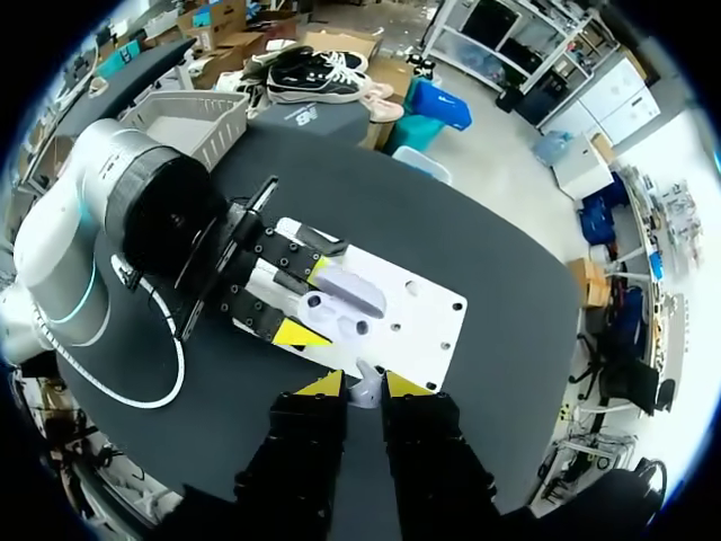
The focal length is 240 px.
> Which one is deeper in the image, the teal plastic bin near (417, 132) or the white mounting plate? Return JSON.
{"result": "teal plastic bin"}
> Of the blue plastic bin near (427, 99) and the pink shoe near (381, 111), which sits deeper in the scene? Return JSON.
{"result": "blue plastic bin"}
